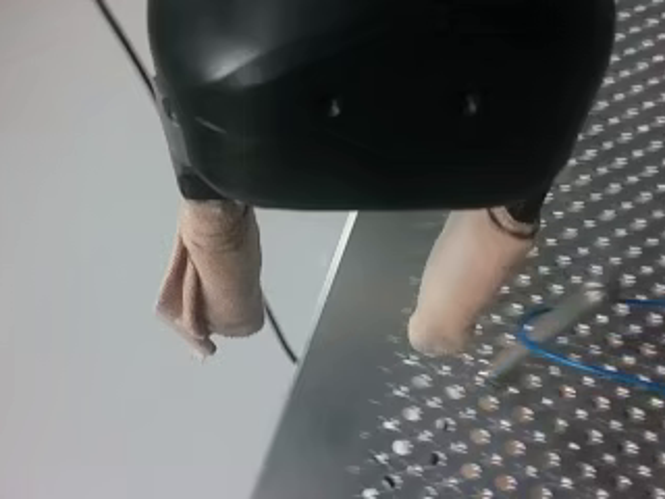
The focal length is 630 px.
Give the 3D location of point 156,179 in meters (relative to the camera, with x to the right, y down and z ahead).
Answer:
(-0.341, -0.135, 1.220)

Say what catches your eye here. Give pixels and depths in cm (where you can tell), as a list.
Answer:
- cable [626, 377]
- thin post [551, 321]: 27.4 cm

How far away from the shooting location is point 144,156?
1.237 metres

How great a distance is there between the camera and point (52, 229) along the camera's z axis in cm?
118.5

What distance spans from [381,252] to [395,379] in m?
0.082

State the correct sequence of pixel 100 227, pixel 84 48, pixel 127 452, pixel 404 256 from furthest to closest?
pixel 84 48 → pixel 100 227 → pixel 127 452 → pixel 404 256

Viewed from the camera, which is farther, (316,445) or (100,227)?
(100,227)

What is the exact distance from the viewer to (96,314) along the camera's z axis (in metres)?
1.134

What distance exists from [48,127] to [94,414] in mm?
583

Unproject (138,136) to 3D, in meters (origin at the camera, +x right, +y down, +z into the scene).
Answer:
(-0.386, -0.225, 1.251)

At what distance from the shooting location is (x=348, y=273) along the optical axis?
0.403 metres

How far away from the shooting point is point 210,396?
1094mm

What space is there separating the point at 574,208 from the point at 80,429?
0.945 meters

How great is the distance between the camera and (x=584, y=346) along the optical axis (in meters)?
0.386

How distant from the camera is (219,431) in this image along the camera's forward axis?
107.8 centimetres

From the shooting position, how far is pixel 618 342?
1.269ft

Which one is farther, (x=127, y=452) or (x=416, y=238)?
(x=127, y=452)

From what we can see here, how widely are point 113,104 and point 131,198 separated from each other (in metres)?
0.214
